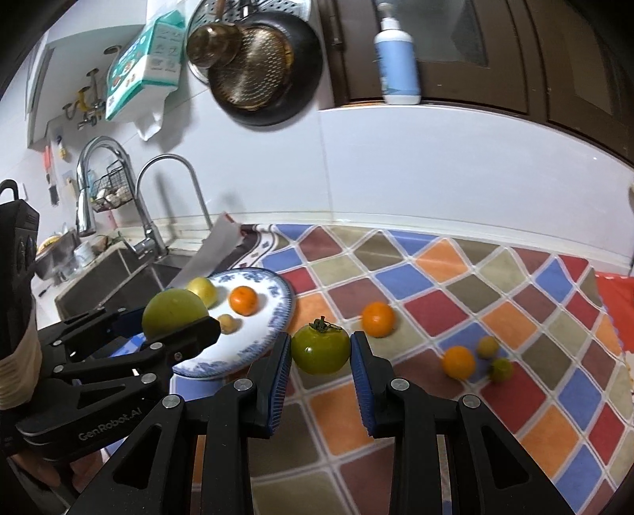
Point 380,203 has a depth from the camera of 0.394 m.
Point 198,264 sits 0.419 m from the camera.
Taking point 204,402 as the reference, point 437,278 is farther away by 0.269 m.
